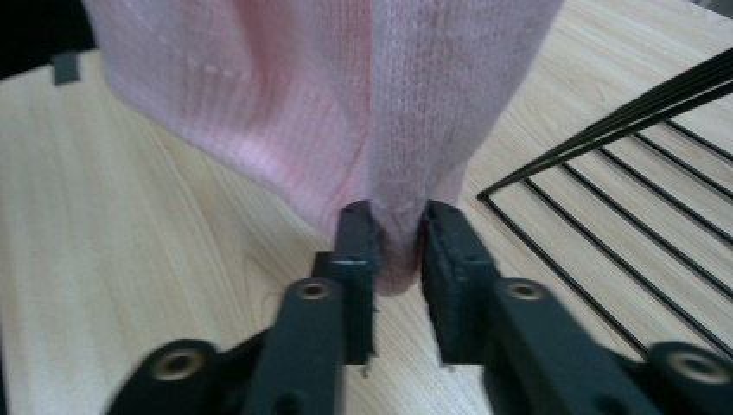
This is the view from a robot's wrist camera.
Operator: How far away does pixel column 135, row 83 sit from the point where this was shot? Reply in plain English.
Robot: The depth of pixel column 135, row 83 is 13.8 cm.
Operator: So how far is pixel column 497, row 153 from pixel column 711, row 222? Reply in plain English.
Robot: The estimated distance from pixel column 711, row 222 to pixel column 497, row 153 is 13.0 cm.
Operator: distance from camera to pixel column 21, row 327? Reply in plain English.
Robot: In camera coordinates, pixel column 21, row 327 has a depth of 20.0 cm.
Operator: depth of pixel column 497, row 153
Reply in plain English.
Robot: The depth of pixel column 497, row 153 is 26.0 cm.
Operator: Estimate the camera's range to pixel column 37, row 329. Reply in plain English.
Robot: The depth of pixel column 37, row 329 is 19.9 cm.
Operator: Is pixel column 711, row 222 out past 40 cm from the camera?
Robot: No
